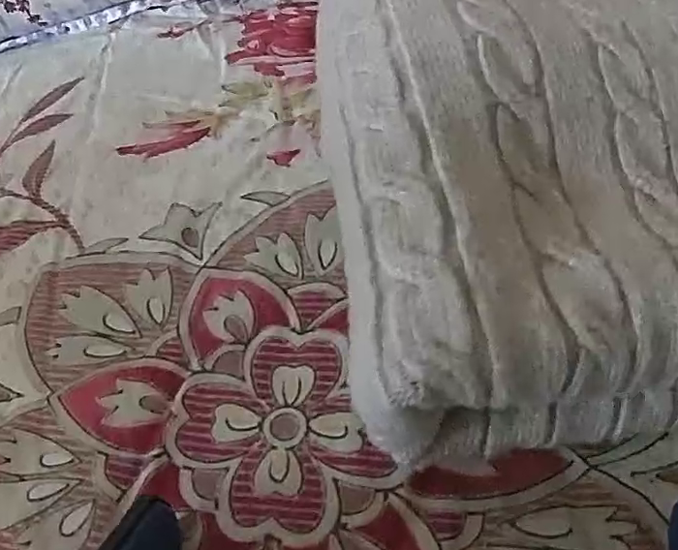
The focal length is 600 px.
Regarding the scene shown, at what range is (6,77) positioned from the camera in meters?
0.284

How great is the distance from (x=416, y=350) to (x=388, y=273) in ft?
0.052

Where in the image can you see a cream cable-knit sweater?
(672, 187)

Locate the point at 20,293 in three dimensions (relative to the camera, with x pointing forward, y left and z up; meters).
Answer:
(0.168, 0.100, -0.003)

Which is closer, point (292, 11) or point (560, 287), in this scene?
point (560, 287)

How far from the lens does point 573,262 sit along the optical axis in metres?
0.099

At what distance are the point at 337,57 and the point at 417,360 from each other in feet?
0.280

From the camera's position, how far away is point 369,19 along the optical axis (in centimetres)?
13.8

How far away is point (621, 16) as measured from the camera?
0.441 feet

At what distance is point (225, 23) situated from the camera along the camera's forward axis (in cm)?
27.5

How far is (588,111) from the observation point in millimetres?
119

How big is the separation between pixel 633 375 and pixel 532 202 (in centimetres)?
3.8

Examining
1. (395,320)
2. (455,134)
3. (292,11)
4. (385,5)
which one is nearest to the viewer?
(395,320)

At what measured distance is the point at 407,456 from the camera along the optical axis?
106mm

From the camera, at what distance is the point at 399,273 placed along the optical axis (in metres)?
0.098

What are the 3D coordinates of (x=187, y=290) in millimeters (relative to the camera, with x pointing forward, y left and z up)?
(159, 41, -3)

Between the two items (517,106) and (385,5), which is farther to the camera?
(385,5)

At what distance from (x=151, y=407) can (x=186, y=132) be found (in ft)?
0.385
